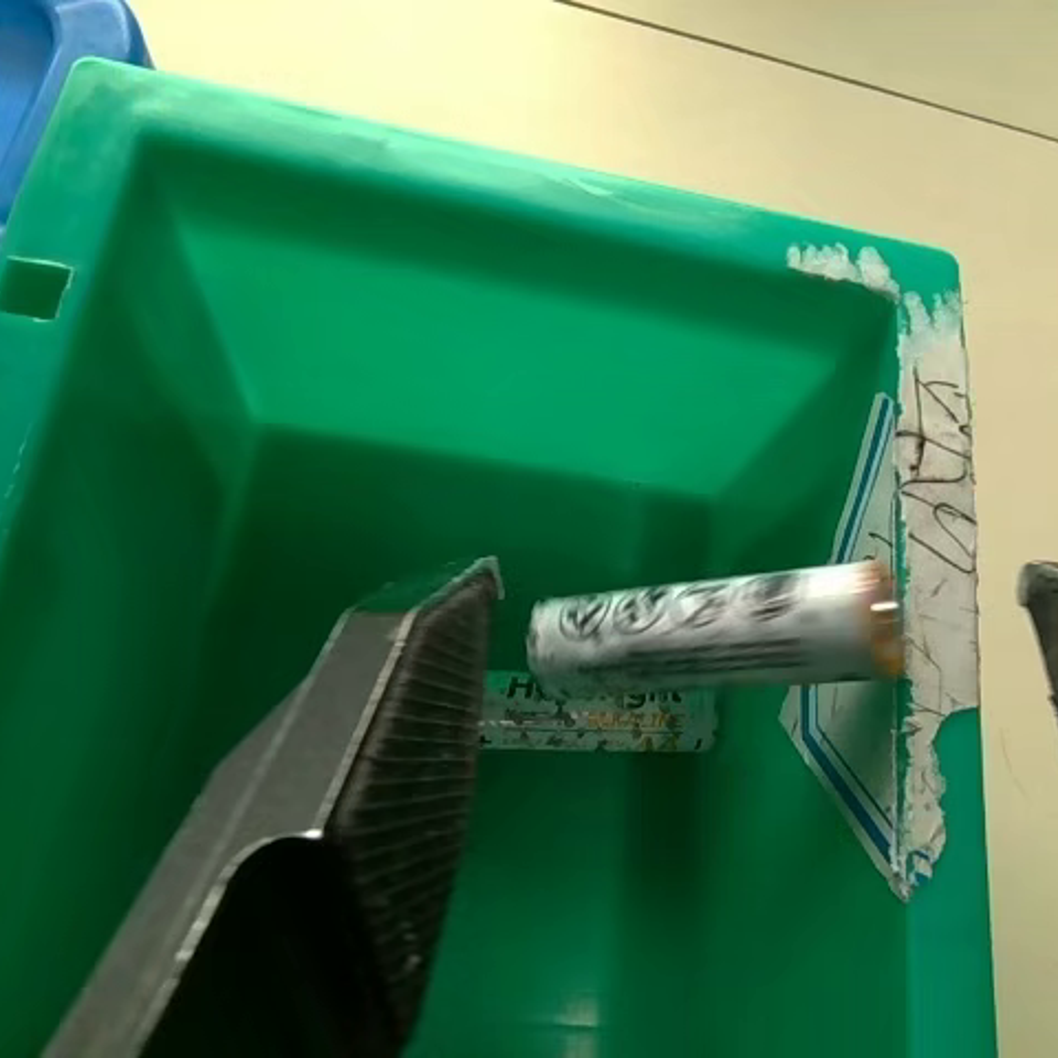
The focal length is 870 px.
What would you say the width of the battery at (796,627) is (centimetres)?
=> 1.4 centimeters.
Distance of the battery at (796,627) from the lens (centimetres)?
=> 10.9 centimeters.
